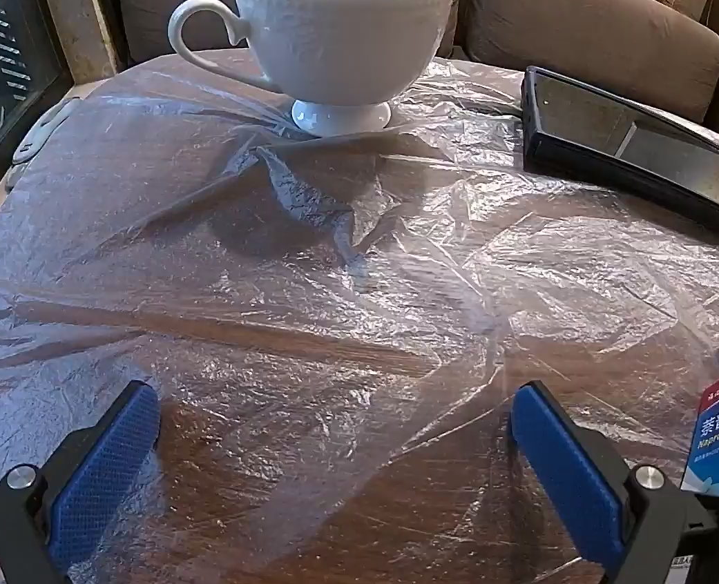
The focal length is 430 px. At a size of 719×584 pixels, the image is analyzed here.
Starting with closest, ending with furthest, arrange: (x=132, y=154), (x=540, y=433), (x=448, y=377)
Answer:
(x=540, y=433) < (x=448, y=377) < (x=132, y=154)

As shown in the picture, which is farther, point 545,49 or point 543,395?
point 545,49

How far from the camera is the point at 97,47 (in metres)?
0.91

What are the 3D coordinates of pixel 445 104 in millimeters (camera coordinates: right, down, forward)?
(43, -91, 191)

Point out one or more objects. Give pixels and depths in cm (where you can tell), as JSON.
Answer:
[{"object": "thin clear plastic sheet", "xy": [338, 264]}, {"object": "white teacup", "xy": [338, 30], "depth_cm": 11.7}]

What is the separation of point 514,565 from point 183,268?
13.5 cm

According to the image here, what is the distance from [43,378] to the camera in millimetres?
107

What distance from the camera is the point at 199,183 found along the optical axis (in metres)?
0.15

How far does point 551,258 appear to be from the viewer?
0.470 ft

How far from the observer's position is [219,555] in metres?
0.09

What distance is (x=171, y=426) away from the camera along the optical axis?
0.345ft

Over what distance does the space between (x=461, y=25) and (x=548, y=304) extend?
3.867 feet

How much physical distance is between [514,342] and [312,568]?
0.284 feet

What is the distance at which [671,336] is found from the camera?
128mm

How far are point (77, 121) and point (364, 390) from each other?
0.21m

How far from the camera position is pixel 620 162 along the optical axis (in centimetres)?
15.9

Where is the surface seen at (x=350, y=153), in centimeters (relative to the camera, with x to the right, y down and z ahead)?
(-0.3, -5.6, 16.7)

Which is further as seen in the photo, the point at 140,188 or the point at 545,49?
the point at 545,49
